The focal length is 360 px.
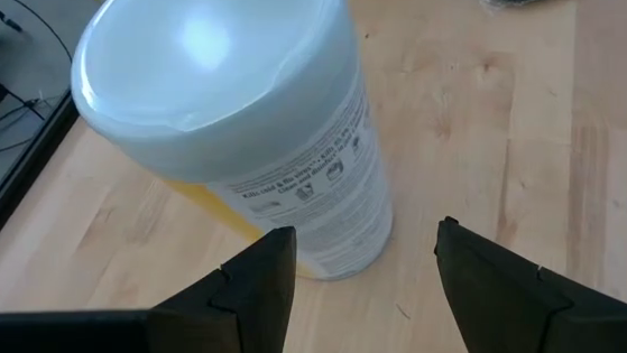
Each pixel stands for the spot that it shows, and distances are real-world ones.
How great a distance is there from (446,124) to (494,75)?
2.70 inches

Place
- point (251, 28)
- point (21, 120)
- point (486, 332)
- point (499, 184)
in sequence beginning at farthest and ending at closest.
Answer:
point (21, 120)
point (499, 184)
point (251, 28)
point (486, 332)

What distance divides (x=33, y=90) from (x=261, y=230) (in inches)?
94.70

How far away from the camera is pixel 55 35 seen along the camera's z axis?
2.21 metres

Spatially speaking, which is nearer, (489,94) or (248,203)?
(248,203)

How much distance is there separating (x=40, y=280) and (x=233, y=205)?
32.4cm

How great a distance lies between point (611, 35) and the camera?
312mm

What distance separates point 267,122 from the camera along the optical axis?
116 millimetres

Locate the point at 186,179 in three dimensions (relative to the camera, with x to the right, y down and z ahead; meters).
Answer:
(-0.045, 0.001, 0.133)

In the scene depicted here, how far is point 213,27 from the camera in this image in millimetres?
129

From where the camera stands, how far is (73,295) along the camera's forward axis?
34.4 cm

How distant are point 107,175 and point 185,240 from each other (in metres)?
0.14

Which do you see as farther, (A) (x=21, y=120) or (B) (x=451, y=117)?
(A) (x=21, y=120)

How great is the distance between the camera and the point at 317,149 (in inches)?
5.43

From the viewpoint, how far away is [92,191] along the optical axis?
0.40 metres

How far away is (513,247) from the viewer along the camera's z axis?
0.849 ft

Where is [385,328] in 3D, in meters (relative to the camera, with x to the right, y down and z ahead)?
(0.052, 0.109, 0.259)

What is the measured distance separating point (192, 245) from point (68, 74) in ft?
7.00

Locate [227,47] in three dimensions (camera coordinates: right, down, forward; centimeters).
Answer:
(-2.9, -4.4, 12.3)

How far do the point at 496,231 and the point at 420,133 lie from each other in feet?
0.34

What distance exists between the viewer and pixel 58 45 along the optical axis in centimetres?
214.6

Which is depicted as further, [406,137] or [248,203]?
[406,137]

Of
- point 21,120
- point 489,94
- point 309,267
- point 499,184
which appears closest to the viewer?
point 309,267
